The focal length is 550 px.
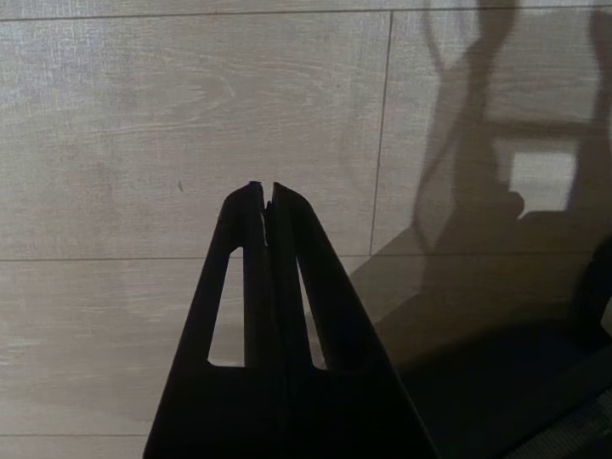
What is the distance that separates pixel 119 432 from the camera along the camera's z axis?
0.532 meters

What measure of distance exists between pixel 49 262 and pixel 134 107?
0.157 m

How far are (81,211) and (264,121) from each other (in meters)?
0.168

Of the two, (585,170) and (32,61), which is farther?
(585,170)

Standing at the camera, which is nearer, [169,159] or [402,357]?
[169,159]

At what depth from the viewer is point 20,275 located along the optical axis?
1.486 feet

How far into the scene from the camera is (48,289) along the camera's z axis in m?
0.461

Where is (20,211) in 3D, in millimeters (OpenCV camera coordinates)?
(-236, -15, 430)

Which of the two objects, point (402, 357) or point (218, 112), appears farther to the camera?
point (402, 357)

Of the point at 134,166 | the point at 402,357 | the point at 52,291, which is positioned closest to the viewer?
the point at 134,166

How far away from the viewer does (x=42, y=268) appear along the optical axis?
45.3 cm

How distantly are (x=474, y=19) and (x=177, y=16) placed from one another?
215mm

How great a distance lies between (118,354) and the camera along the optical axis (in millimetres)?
497

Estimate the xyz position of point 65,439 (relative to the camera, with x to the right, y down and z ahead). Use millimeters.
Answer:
(-241, 212, 529)

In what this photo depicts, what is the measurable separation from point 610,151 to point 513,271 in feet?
0.393

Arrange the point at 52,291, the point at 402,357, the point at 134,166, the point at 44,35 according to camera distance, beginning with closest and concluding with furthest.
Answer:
the point at 44,35, the point at 134,166, the point at 52,291, the point at 402,357

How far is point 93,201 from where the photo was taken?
435mm

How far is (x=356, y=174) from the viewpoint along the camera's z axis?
457 millimetres

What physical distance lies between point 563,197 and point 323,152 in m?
0.202

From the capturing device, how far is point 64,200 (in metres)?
0.431

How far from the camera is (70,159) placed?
1.373ft

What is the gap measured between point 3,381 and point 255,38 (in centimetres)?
39.1

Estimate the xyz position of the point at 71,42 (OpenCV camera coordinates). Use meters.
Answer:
(-0.172, -0.138, 0.385)
